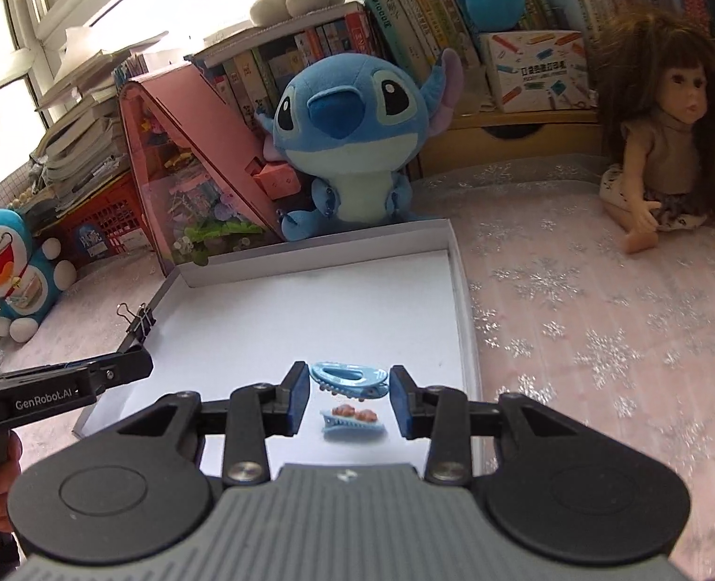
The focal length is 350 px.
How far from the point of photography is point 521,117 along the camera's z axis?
1.083 feet

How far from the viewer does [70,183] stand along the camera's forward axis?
0.41 meters

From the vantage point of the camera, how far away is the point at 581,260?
25.9 centimetres

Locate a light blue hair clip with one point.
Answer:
[348, 379]

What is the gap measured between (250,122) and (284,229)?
0.17 metres

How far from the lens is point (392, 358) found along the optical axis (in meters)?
0.24

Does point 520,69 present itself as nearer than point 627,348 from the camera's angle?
No

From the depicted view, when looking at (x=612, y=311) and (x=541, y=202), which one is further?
(x=541, y=202)

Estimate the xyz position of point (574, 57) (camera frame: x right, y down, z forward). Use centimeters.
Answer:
(24.9, -26.3, 27.1)

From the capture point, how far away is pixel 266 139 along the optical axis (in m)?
0.37

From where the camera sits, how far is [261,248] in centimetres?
33.6

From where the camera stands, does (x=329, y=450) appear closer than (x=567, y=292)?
Yes

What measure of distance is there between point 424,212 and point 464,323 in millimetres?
176

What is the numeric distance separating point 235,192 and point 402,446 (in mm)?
272

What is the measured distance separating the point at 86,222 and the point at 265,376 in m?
0.50

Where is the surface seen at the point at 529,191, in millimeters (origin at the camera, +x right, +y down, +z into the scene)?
(190, -108, 342)

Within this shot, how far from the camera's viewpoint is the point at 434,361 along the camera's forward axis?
0.747ft

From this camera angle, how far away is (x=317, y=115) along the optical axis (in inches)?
10.37
